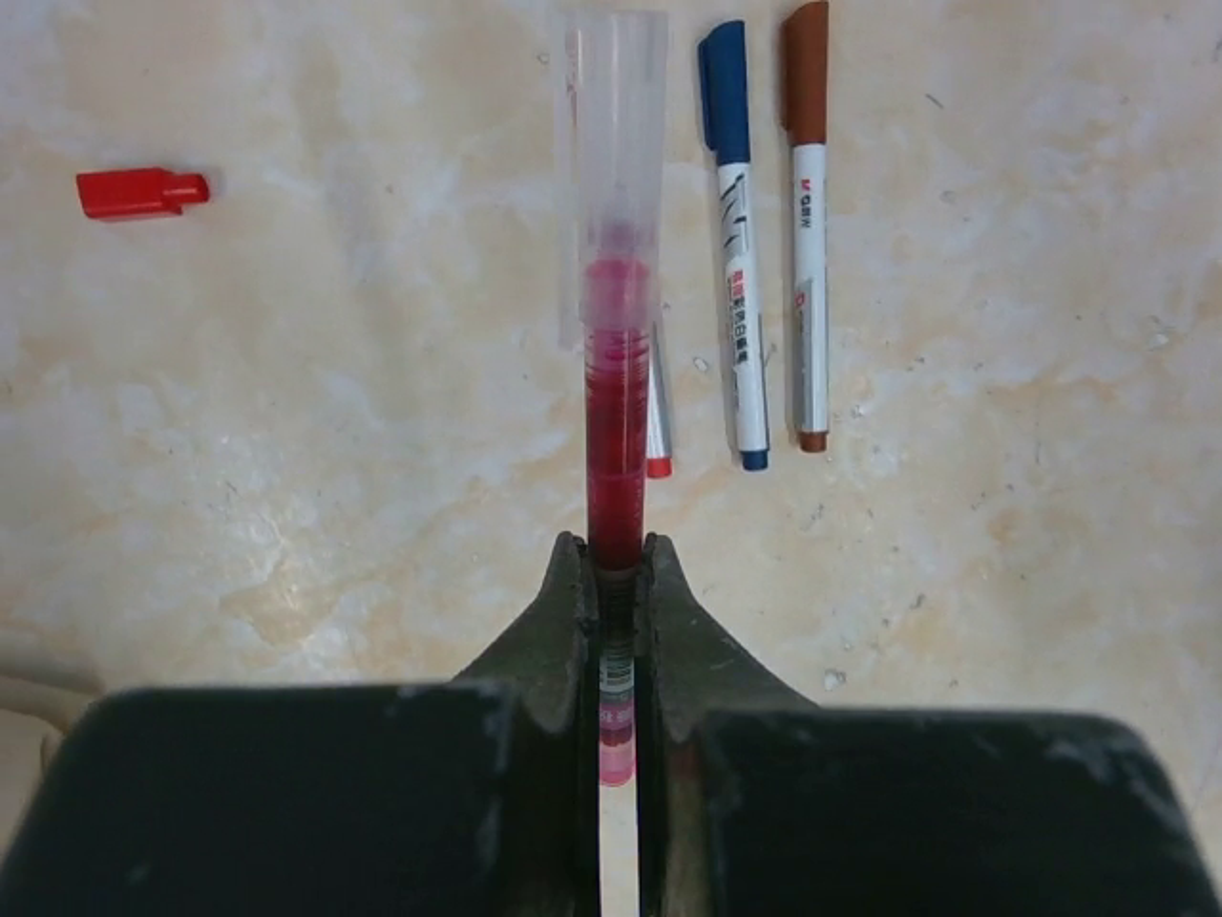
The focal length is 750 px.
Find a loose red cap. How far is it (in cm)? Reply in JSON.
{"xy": [138, 191], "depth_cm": 21.9}
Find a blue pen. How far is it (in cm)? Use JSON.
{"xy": [734, 249], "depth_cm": 23.9}
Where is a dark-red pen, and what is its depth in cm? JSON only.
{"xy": [806, 230], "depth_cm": 23.9}
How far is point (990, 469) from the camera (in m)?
0.270
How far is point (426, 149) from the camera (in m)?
0.235
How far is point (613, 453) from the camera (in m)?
0.114
